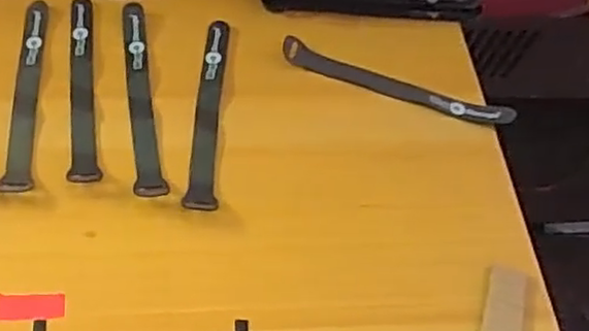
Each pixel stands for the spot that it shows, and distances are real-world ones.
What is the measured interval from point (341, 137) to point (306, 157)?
0.035 metres

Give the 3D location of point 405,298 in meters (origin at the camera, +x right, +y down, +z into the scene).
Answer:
(0.078, 0.098, 0.515)

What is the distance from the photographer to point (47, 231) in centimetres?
47.4

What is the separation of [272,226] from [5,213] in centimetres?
20.0

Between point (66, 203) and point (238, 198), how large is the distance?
0.429 feet

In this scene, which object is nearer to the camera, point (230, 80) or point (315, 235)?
point (315, 235)

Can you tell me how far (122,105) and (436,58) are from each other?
27.9 centimetres

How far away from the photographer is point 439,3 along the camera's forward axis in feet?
2.179

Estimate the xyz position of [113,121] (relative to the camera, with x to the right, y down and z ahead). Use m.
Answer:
(-0.146, -0.036, 0.539)

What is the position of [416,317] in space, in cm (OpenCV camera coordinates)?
(8.5, 11.1, 51.3)

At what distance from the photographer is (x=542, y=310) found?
53.2 centimetres

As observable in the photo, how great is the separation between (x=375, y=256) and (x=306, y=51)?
197mm

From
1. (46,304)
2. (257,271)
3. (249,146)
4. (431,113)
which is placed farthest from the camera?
(431,113)

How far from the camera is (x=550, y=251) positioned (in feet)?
4.462

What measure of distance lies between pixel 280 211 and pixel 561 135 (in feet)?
3.213

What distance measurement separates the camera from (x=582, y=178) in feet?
4.381

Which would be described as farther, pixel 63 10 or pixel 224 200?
pixel 63 10

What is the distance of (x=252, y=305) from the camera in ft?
1.589

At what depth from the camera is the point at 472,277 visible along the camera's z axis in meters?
0.530

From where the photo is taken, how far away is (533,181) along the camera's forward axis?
4.607 feet

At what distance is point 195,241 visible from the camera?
49.6 cm

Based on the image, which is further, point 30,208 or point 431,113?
point 431,113

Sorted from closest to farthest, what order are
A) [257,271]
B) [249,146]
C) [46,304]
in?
[46,304] → [257,271] → [249,146]
